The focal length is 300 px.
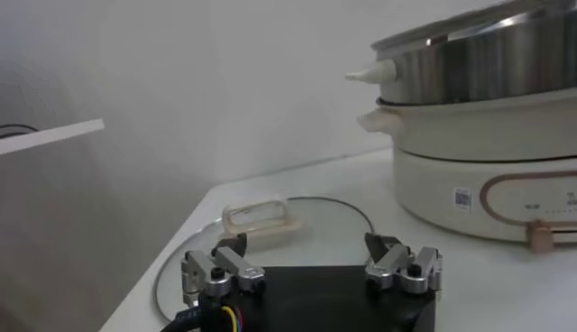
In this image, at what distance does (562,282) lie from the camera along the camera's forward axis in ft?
0.77

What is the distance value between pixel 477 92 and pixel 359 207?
0.768ft

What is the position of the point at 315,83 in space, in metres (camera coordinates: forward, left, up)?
(0.651, -0.058, 0.191)

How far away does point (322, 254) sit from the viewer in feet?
1.13

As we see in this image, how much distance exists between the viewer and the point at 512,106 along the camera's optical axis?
23.6cm

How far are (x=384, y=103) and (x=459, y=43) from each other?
116 mm

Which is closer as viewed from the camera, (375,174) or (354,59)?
(375,174)

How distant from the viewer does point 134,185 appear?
731 millimetres

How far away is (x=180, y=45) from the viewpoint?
2.069 feet

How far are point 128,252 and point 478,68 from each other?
85.8 cm

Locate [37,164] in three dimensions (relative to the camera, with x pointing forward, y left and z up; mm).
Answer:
(715, 610, 15)

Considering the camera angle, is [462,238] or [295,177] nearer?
[462,238]

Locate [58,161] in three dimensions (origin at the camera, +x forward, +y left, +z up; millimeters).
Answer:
(713, 558, 22)

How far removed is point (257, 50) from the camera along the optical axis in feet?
2.08

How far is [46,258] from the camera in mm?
801

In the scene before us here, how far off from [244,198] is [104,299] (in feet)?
1.95

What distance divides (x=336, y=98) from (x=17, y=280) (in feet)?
3.25

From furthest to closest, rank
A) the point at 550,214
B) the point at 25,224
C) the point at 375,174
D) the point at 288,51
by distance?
1. the point at 25,224
2. the point at 288,51
3. the point at 375,174
4. the point at 550,214

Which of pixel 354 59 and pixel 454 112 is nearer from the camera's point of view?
pixel 454 112

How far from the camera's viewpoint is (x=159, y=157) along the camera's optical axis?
0.71 metres

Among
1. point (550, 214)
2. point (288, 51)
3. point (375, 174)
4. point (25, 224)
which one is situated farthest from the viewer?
point (25, 224)

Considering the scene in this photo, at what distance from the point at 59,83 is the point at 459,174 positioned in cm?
79.4

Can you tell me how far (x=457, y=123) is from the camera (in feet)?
0.89
